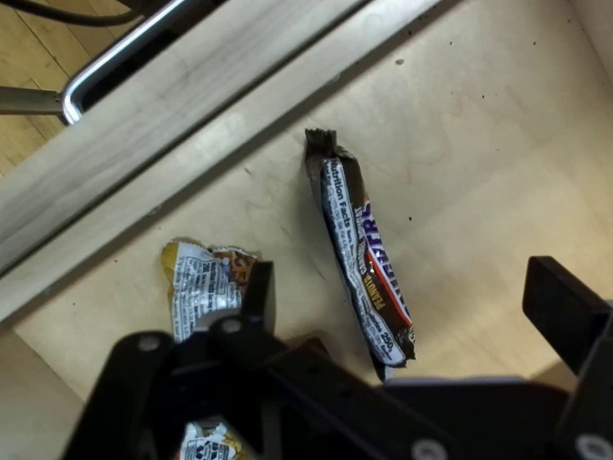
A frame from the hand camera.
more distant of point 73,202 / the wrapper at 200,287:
the wrapper at 200,287
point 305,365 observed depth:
9 cm
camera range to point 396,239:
26 cm
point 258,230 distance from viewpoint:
25 cm
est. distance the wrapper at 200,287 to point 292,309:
6 cm
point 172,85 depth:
13 cm
